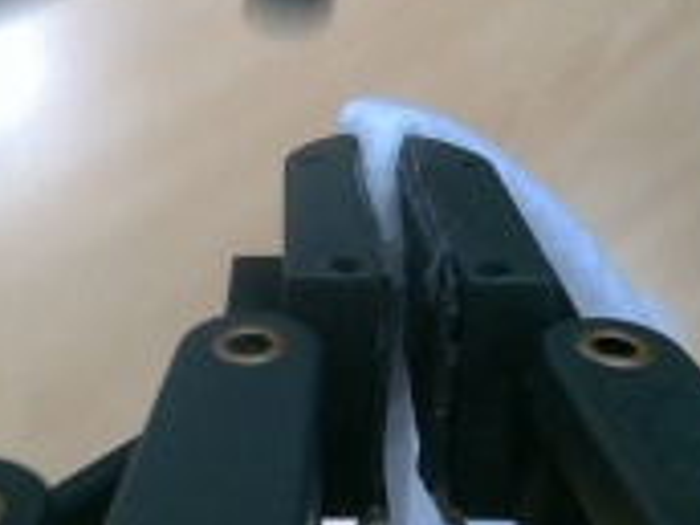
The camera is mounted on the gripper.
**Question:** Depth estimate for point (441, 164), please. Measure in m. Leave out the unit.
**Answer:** 0.108

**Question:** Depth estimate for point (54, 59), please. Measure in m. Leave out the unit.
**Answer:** 0.434

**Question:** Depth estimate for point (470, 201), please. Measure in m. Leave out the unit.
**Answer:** 0.098

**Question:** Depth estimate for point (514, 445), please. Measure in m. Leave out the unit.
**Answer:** 0.088

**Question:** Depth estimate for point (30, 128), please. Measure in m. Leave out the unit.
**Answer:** 0.405

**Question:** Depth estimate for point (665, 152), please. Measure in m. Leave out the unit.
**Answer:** 0.415

